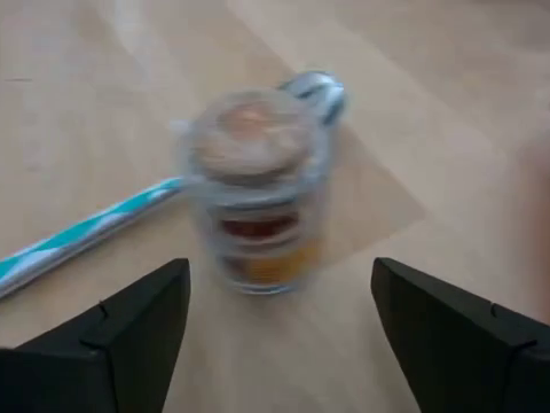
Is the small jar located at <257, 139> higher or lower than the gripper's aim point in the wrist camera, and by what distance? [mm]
Up: 40mm.
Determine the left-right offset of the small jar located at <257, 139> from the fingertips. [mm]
Left: 8mm.
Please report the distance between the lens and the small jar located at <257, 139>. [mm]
Approximately 88mm.
